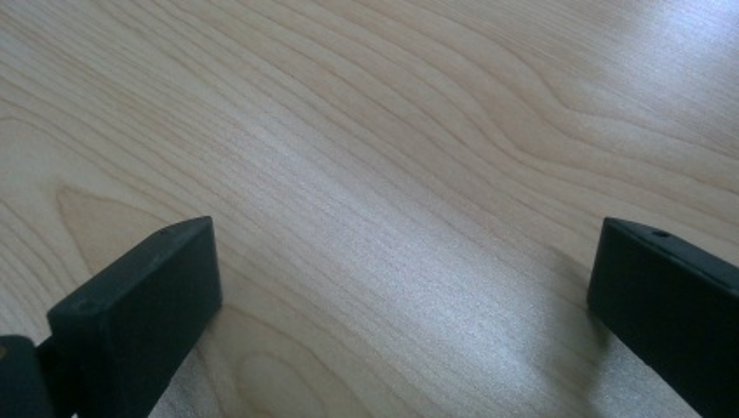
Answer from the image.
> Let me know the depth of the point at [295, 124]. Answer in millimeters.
Roughly 122 mm.
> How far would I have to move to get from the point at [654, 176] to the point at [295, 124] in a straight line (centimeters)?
I get 11.1 cm.
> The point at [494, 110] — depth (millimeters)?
Estimated at 124 mm.
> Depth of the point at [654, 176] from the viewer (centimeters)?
Around 11.2 cm.
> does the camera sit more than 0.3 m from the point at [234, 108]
Nope
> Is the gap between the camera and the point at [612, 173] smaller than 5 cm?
Nope
